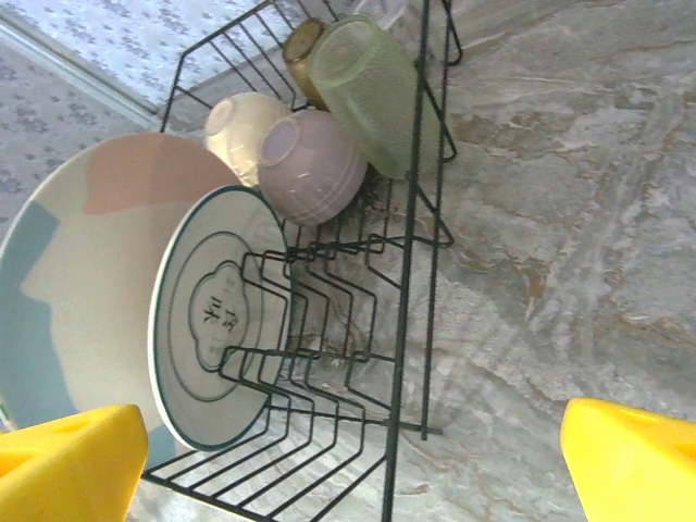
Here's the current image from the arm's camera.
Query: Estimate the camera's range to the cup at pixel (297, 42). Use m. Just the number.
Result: 0.396
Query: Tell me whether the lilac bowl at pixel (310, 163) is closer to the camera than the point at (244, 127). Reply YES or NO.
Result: YES
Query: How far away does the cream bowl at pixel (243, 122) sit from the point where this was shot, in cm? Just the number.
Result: 45.2
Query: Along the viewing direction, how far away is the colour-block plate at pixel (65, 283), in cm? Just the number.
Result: 24.9
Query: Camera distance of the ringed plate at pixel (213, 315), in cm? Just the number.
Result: 32.4
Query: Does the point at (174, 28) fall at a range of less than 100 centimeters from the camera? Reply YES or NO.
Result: YES
